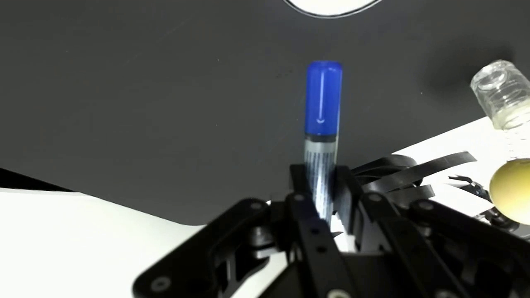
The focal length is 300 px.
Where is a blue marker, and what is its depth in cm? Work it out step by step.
Location: (324, 70)
Endpoints: (305, 141), (337, 143)
Size in pixels = sqrt((337 - 305)^2 + (143 - 141)^2) = 32 px
Actual size ≈ 1.6 cm
Depth = focal length * actual size / size in pixels = 300 * 1.6 / 32 = 15.0 cm
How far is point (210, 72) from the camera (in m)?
0.341
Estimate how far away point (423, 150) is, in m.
0.529
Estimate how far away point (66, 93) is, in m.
0.345
